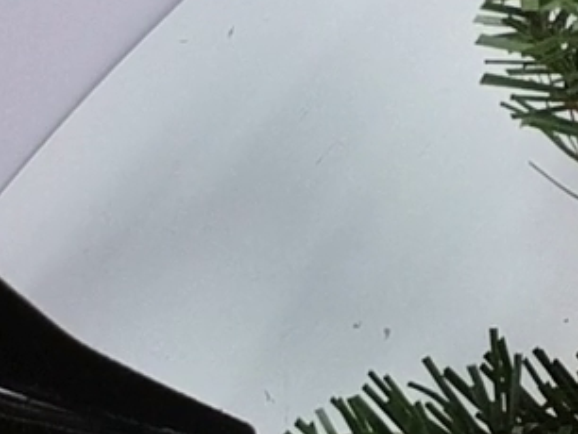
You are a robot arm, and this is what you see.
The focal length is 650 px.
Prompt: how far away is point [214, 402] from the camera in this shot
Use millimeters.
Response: 348

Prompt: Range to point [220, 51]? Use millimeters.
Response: 529

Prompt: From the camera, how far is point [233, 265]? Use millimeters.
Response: 398

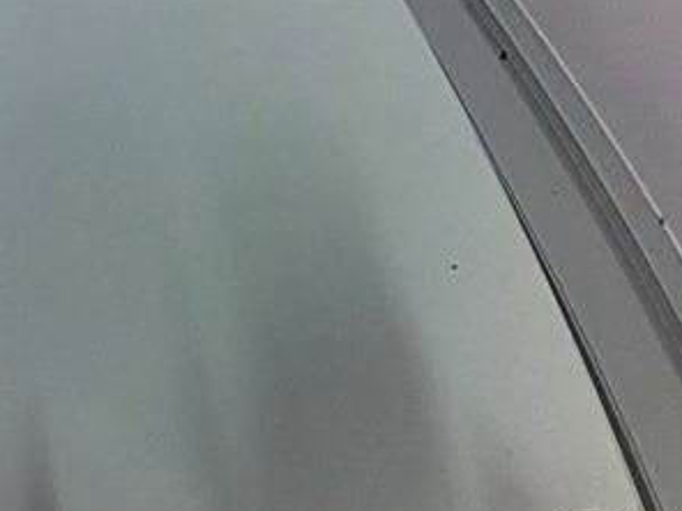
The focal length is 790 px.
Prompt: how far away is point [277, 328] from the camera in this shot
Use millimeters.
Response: 185

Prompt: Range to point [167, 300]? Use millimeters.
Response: 189

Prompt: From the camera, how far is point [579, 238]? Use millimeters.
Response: 212

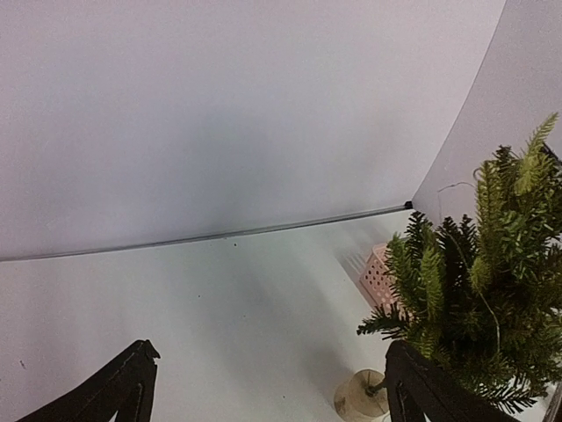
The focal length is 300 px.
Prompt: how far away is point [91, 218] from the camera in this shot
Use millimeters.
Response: 436

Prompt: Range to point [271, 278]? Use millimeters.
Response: 530

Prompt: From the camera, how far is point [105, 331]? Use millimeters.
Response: 357

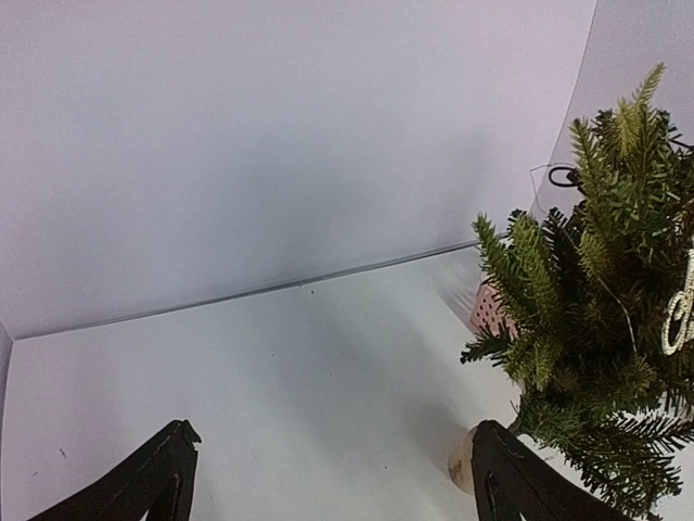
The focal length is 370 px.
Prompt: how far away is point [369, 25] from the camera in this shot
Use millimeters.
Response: 414

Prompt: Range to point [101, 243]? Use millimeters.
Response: 414

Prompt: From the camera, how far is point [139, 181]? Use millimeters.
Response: 398

